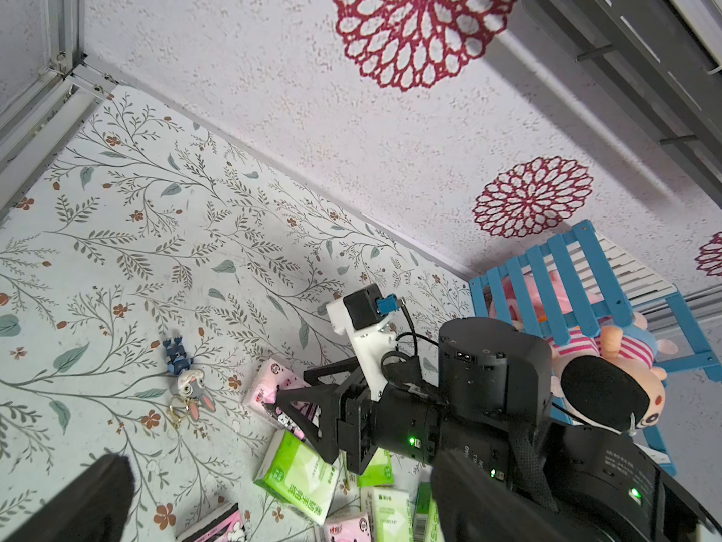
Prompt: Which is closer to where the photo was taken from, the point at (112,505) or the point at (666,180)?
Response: the point at (112,505)

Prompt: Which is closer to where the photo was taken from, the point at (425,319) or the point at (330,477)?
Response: the point at (330,477)

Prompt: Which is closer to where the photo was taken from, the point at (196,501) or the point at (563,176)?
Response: the point at (196,501)

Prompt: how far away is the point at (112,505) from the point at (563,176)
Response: 70.1 cm

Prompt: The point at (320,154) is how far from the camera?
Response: 57.7 cm

